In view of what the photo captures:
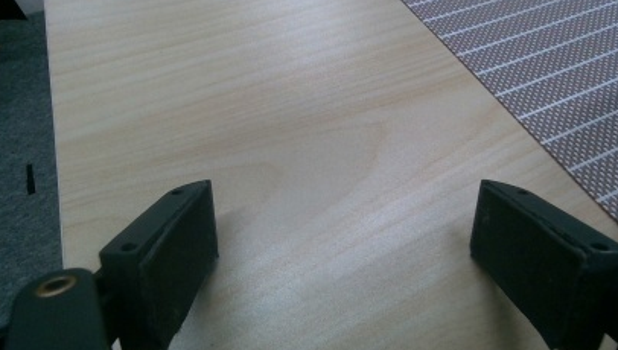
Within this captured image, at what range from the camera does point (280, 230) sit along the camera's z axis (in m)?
0.10

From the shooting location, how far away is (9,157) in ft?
3.08

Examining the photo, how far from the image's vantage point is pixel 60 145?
0.12 metres

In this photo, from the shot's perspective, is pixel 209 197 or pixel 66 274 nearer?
pixel 66 274

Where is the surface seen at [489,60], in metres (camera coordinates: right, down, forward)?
(0.078, -0.050, 0.142)

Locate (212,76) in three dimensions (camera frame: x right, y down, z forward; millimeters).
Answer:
(-40, -41, 138)

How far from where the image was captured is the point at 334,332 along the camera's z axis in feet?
0.29

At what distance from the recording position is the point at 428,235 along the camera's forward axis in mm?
103

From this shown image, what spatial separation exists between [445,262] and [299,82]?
8.7 cm

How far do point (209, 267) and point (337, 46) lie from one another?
0.11 metres

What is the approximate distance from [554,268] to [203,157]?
0.343 ft

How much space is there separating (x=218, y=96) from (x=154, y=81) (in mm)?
29

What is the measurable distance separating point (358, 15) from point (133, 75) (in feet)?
0.34

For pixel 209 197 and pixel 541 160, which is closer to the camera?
pixel 209 197

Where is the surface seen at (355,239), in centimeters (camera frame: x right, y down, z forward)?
(1.5, 2.0, 10.3)

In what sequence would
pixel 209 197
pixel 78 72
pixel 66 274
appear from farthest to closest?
pixel 78 72 → pixel 209 197 → pixel 66 274

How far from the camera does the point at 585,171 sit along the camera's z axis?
0.375 feet

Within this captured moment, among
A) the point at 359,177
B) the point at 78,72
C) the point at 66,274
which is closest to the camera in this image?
the point at 66,274

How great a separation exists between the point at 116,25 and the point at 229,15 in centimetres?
5.2

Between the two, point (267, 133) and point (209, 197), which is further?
point (267, 133)

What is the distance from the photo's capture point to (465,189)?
0.11 metres

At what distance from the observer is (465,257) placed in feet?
0.33

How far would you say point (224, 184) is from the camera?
11.3 cm
